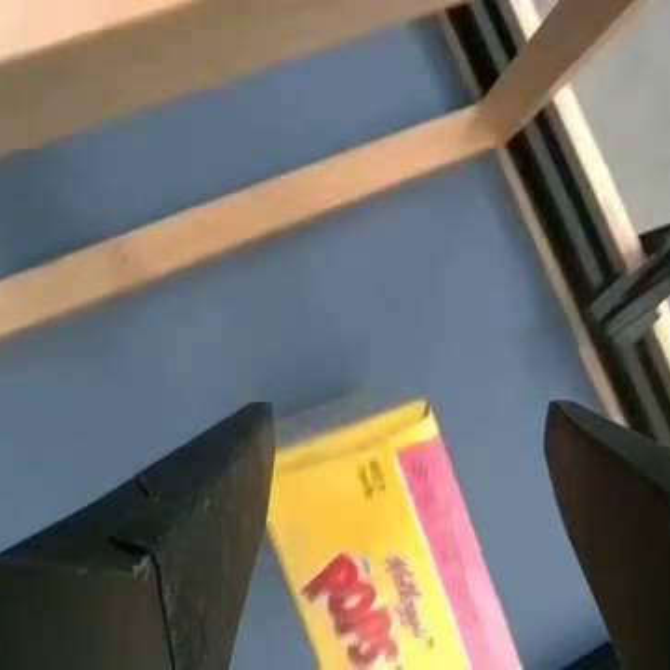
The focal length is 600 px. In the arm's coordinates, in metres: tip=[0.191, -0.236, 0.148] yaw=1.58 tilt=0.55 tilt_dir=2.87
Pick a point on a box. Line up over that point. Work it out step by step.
Box: pixel (367, 518)
Where the gripper would land: (326, 434)
Error right in the picture ≈ -0.003 m
Error up in the picture ≈ -0.020 m
Picture right, in the arm's axes = (cos(yaw), sin(yaw)) = (cos(1.58), sin(1.58)) = (-0.009, 1.000)
Picture up, in the arm's axes = (-sin(yaw), cos(yaw)) = (-1.000, -0.009)
Move = error right × picture right + error up × picture up = -0.003 × (-0.009, 1.000) + (-0.020) × (-1.000, -0.009) = (0.020, -0.003) m
Target = tip + move = (0.191, -0.236) + (0.020, -0.003) = (0.211, -0.239) m
Length of the move = √(0.020² + (-0.003)²) = 0.02022 m
Lined up already (within 0.02 m)? 0.02022 ≥ 0.02, so no
